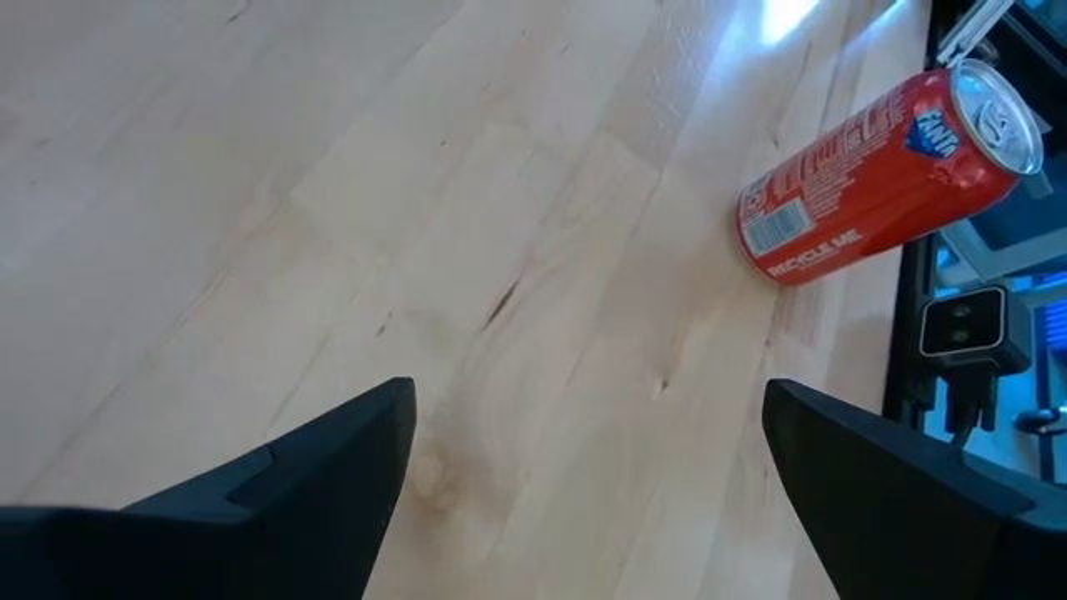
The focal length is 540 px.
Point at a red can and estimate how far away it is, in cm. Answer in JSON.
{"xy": [927, 157], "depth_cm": 21.3}
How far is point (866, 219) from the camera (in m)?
0.242
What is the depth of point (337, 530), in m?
0.075
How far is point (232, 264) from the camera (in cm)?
19.9
